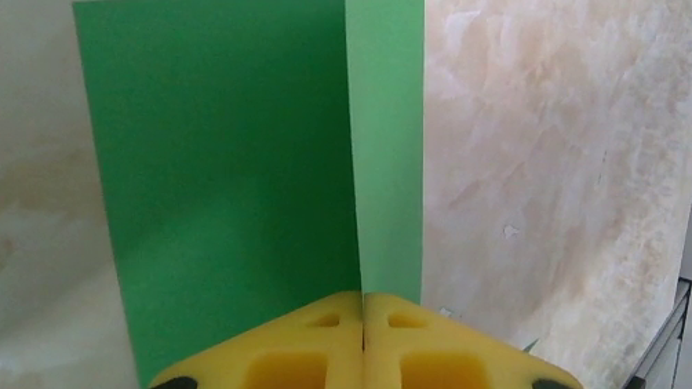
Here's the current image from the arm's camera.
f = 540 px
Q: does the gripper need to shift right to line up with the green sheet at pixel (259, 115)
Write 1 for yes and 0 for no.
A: 0
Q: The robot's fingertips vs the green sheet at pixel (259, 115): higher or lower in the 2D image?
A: lower
